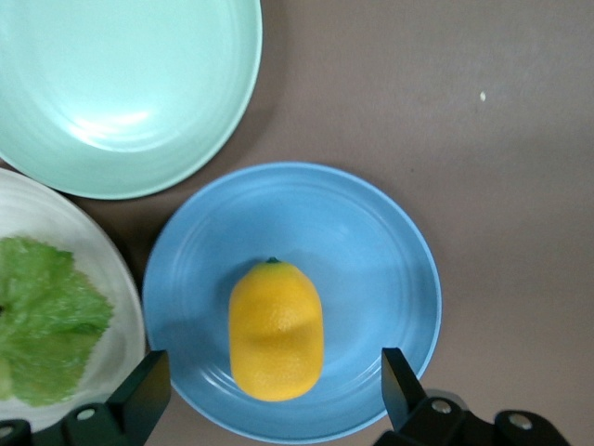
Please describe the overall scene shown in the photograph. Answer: Three round plates, coloured pale green, white and blue, rest on a brownish surface. The blue plate holds a yellow item resembling a lemon, and the white plate holds a green, leafy item resembling lettuce. Two dark gripper fingers are visible along the lower edge.
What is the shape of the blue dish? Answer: The blue dish is round.
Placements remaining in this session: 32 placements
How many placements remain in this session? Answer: 32 placements remain.
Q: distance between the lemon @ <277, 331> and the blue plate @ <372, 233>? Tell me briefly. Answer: Around 92 mm.
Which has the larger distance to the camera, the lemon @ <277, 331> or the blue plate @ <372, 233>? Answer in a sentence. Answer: The blue plate lies farther out.
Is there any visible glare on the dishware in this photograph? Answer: Yes, a bright reflection is visible on the pale green plate at the upper left.
